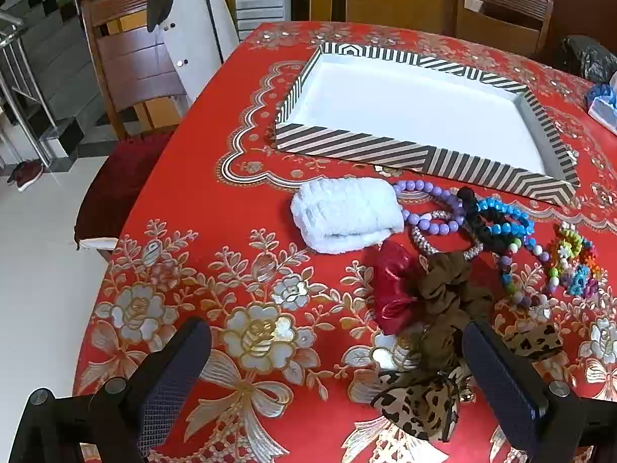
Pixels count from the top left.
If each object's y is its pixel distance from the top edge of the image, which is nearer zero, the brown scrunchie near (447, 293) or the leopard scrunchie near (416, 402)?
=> The brown scrunchie.
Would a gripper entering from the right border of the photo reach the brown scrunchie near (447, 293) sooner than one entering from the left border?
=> Yes.
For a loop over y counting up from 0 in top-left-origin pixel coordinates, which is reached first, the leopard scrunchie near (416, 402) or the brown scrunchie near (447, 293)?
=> The brown scrunchie.
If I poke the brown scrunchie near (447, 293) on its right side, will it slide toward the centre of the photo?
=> Yes.
